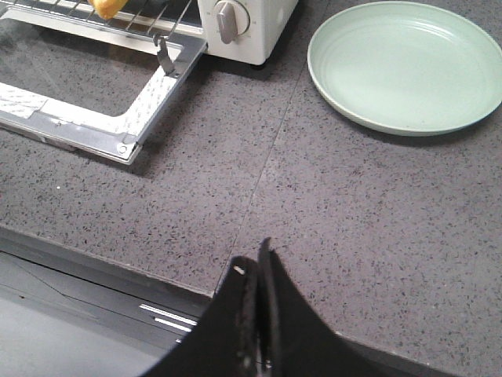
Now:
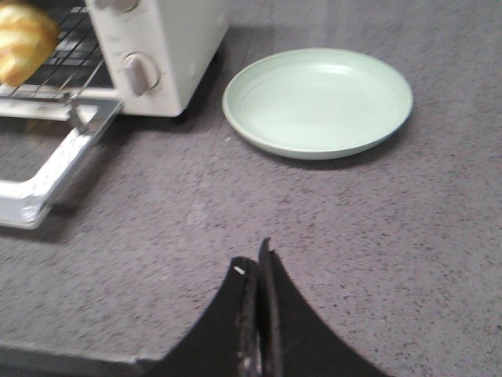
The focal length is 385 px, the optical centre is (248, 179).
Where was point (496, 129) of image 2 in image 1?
out of view
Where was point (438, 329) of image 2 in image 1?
[483, 323]
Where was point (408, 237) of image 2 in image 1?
[473, 231]
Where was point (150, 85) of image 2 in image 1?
[239, 31]
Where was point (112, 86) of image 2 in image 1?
[199, 24]
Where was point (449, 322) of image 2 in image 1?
[494, 319]
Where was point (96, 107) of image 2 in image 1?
[181, 46]
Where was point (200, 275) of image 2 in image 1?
[270, 232]
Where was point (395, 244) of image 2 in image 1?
[459, 236]
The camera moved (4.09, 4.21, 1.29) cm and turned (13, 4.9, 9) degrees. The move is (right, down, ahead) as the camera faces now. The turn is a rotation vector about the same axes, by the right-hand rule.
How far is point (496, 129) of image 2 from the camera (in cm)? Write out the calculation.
Same point in image 1: out of view, so can't triangulate
Depth ≈ 39.3 cm
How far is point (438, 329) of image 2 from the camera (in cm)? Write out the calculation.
Same point in image 1: (483, 323)
Lens distortion: small
Without the rotation = (483, 323) rotated by (-13, -4.9, -9) degrees = (489, 382)
Shift in y = 382 - 329 = 53 px
Pixels from centre = 382 - 179 = 203 px
Depth = (focal length · move down - pixels from centre · move ahead) / shift = (385 · 4.21 - 203 · 1.29) / 53 = (1620.85 - 261.87) / 53 = 1358.98 / 53 = 25.6 cm
